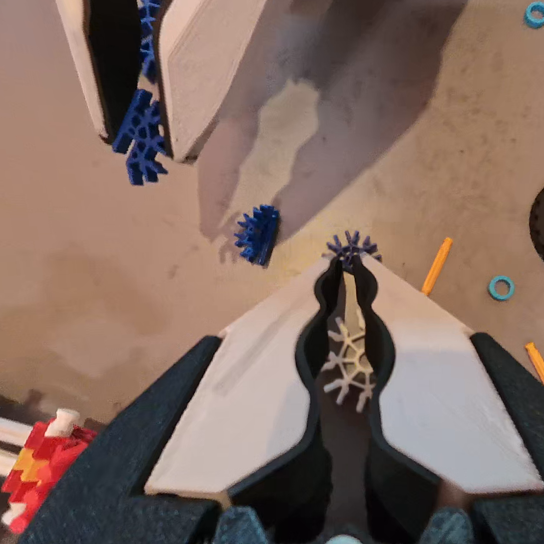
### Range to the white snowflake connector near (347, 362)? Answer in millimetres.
That's 148 millimetres.

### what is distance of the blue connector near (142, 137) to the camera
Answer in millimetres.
It's 110 millimetres away.

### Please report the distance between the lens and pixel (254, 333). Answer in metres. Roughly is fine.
Its depth is about 0.10 metres.

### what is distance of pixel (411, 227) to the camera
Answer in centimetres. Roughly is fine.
The camera is 15 centimetres from pixel (411, 227).

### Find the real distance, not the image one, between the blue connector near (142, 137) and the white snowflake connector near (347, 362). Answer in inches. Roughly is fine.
Somewhere around 4 inches.

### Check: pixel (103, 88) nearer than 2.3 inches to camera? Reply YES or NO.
NO

